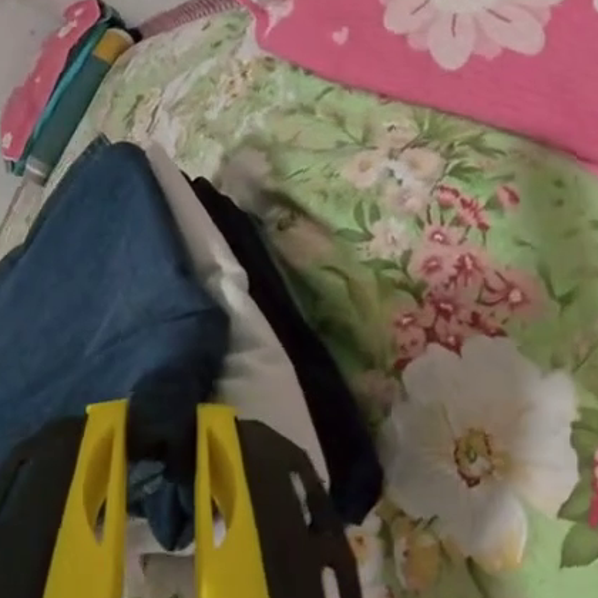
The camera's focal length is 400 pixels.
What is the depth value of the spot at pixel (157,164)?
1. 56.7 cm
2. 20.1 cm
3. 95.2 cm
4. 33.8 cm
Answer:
2
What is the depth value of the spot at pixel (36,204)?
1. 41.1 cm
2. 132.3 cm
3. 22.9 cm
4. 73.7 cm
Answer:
4
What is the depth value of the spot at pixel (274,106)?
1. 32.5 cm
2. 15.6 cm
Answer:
1
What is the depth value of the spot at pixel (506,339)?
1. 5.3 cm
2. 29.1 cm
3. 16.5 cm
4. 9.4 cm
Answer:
3
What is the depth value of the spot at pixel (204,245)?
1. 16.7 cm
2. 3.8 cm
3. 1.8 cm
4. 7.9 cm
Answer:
1
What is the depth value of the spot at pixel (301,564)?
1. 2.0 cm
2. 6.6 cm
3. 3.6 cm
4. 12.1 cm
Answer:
2
